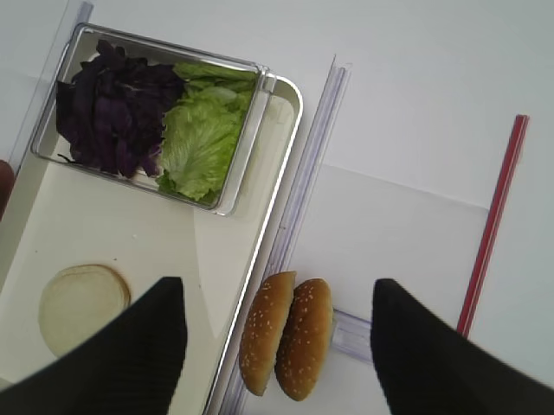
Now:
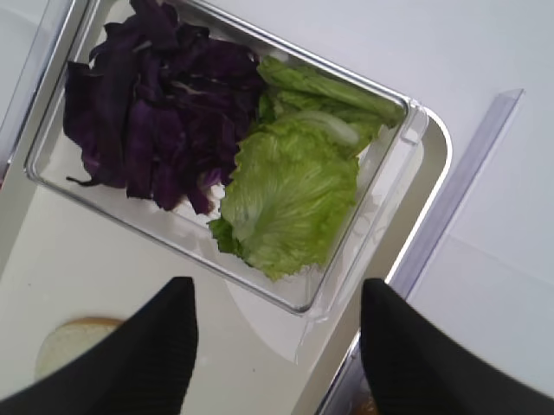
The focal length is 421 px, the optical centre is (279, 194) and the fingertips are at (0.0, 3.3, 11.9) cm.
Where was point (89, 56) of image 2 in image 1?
[71, 80]
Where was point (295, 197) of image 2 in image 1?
[205, 142]
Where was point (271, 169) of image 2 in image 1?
[188, 129]
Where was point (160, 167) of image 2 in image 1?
[118, 142]
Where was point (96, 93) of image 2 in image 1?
[74, 97]
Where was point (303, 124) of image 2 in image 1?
[202, 94]
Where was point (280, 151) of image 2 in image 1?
[192, 116]
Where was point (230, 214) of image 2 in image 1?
[166, 164]
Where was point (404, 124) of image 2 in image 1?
[258, 80]
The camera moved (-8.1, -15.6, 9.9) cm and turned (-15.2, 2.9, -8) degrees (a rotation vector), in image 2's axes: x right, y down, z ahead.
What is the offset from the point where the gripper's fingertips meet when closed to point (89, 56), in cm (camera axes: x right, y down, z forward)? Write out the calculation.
Same point in image 1: (71, 80)
Lens distortion: small
Corrected for the turn = (71, 80) rotated by (15.2, -2.9, 8) degrees = (44, -94)
Disparity in y = -94 - 56 = -150 px
Pixels from centre = -94 - 194 = -288 px
Depth = (focal length * move down - pixels from centre * move ahead) / disparity = (421 * (-15.6) - (-288) * 9.9) / (-150) = (-6567.6 - (-2851.2)) / (-150) = -3716.4 / (-150) = 24.8 cm
Right of the camera ~ -11.0 cm
Down from the camera ~ -8.0 cm
Offset = (right, down, depth) - fingertips = (-11.0, -8.0, 24.8) - (0.0, 3.3, 11.9) = (-11.0, -11.3, 12.9) cm
Would the fingertips close on that exact spot? no
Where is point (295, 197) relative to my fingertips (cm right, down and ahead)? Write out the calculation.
Same point in image 1: (205, 142)
Lens distortion: small
Corrected for the turn = (205, 142) rotated by (15.2, -2.9, 8) degrees = (193, 8)
Disparity in y = 8 - 197 = -189 px
Pixels from centre = 8 - 194 = -186 px
Depth = (focal length * move down - pixels from centre * move ahead) / disparity = (421 * (-15.6) - (-186) * 9.9) / (-189) = (-6567.6 - (-1841.4)) / (-189) = -4726.2 / (-189) = 25.0 cm
Right of the camera = (x - centre x) * depth / focal length = (295 - 279) * 25.0 / 421 = 1.0 cm
Down from the camera = (y - centre y) * depth / focal length = (197 - 194) * 25.0 / 421 = 0.2 cm
Offset = (right, down, depth) - fingertips = (1.0, 0.2, 25.0) - (0.0, 3.3, 11.9) = (1.0, -3.1, 13.1) cm
Would the fingertips close on that exact spot? no
